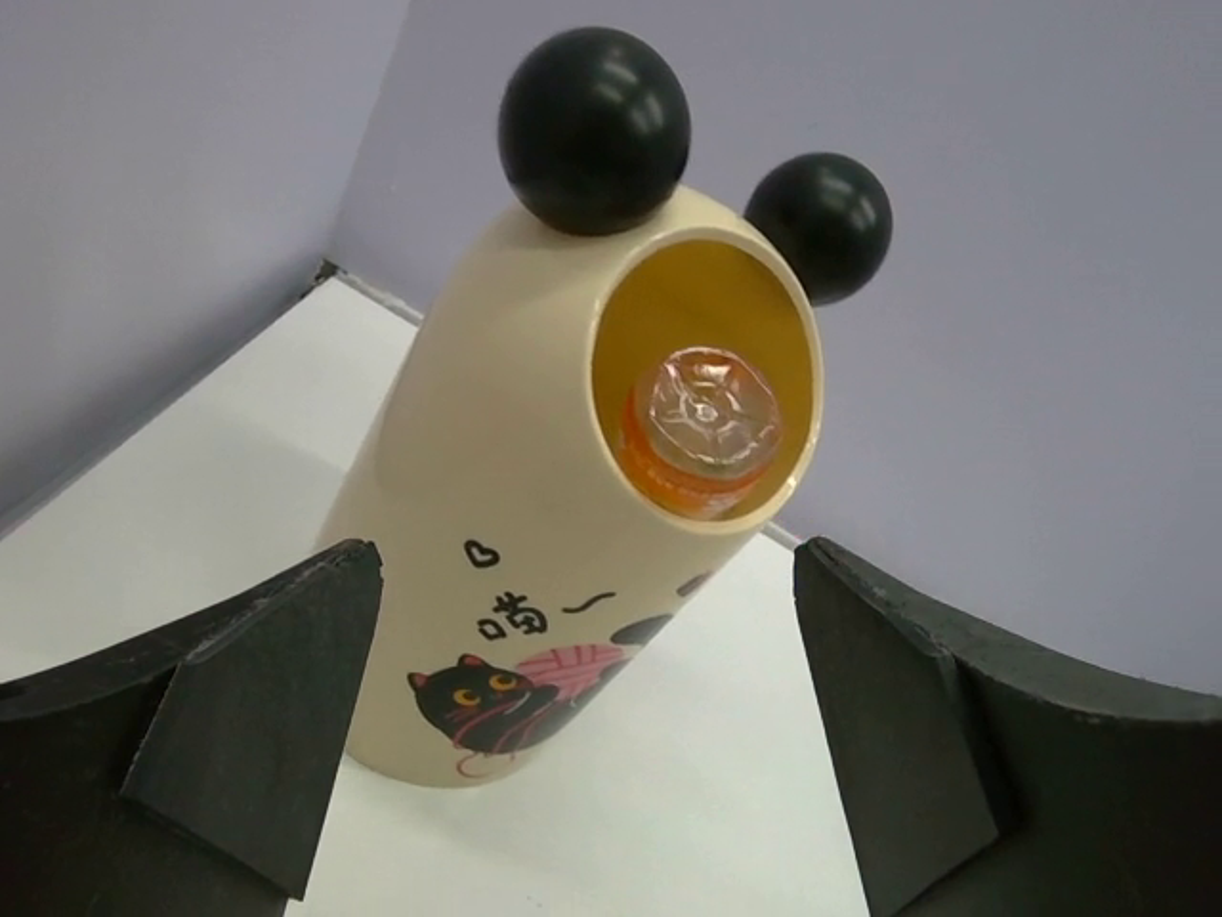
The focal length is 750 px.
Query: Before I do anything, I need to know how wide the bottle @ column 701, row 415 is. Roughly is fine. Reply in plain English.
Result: Best guess: 6 cm.
